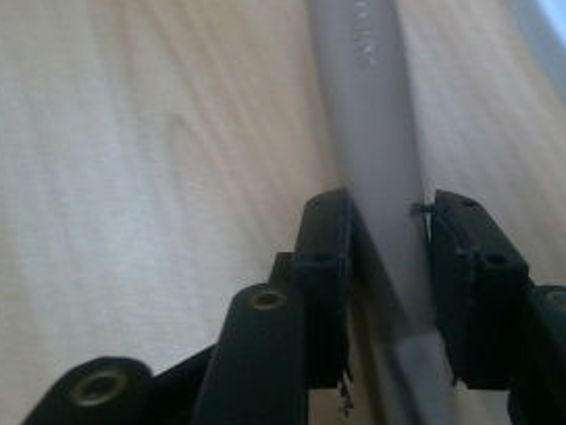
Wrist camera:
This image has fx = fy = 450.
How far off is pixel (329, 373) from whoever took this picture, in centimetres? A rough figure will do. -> 8 centimetres
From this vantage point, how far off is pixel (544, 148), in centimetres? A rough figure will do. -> 11 centimetres
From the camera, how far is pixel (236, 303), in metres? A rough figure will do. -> 0.07 metres
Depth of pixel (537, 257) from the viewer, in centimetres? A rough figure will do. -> 11 centimetres
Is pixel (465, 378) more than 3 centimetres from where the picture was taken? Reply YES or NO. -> YES
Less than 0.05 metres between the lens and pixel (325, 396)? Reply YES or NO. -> NO
